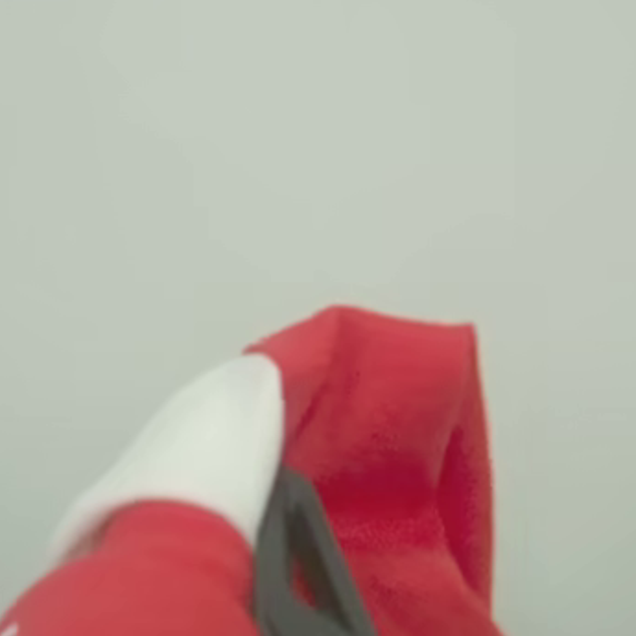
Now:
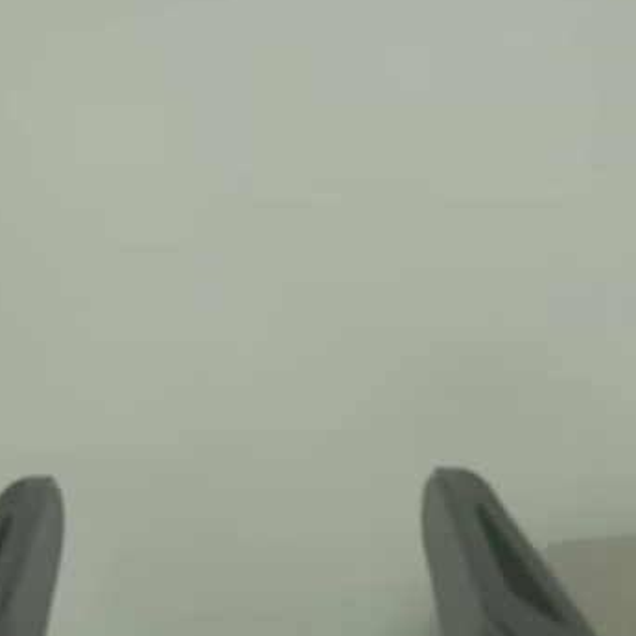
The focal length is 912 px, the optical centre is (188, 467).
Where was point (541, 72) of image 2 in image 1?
out of view
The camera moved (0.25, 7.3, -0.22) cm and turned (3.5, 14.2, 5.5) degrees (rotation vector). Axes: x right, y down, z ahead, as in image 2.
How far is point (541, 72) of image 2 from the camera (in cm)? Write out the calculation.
Match in image 1: out of view, so can't triangulate
Estimated depth ≈ 44.1 cm
